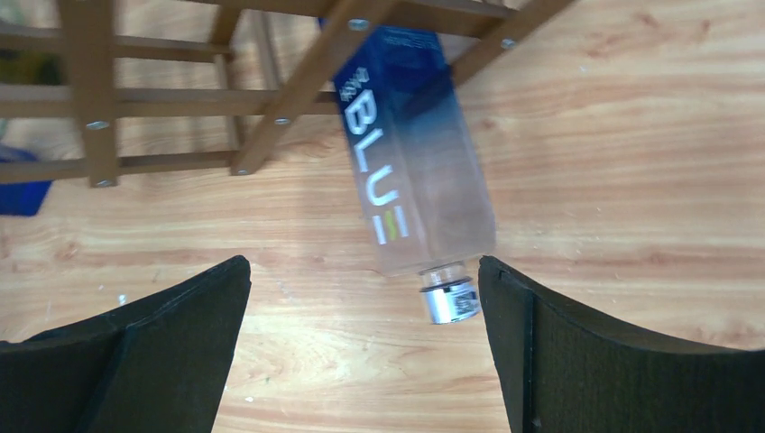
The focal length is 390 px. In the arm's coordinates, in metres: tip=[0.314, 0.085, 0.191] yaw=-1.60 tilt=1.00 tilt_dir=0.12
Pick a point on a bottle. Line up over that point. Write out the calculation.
Bottle: pixel (423, 194)
Spot straight below the gripper: (401, 263)
Error right in the picture ≈ 0.015 m
Error up in the picture ≈ 0.038 m
Picture right, in the arm's axes = (cos(yaw), sin(yaw)) = (cos(-1.60), sin(-1.60)) = (-0.029, -1.000)
Picture up, in the arm's axes = (-sin(yaw), cos(yaw)) = (1.000, -0.029)
Move = error right · picture right + error up · picture up = 0.015 · (-0.029, -1.000) + 0.038 · (1.000, -0.029) = (0.038, -0.016) m
Goal = tip + move = (0.314, 0.085) + (0.038, -0.016) = (0.352, 0.069) m
Length of the move = √(0.038² + (-0.016)²) = 0.041 m
Lined up already (within 0.02 m)? 0.041 ≥ 0.02, so no
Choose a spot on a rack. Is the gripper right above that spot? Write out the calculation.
Rack: pixel (88, 101)
Spot straight below the gripper: (401, 263)
Error right in the picture ≈ -0.140 m
Error up in the picture ≈ 0.079 m
Picture right, in the arm's axes = (cos(yaw), sin(yaw)) = (cos(-1.60), sin(-1.60)) = (-0.029, -1.000)
Picture up, in the arm's axes = (-sin(yaw), cos(yaw)) = (1.000, -0.029)
Move = error right · picture right + error up · picture up = -0.140 · (-0.029, -1.000) + 0.079 · (1.000, -0.029) = (0.083, 0.138) m
Goal = tip + move = (0.314, 0.085) + (0.083, 0.138) = (0.397, 0.223) m
Length of the move = √(0.083² + 0.138²) = 0.161 m
Lined up (within 0.02 m)? 0.161 ≥ 0.02, so no
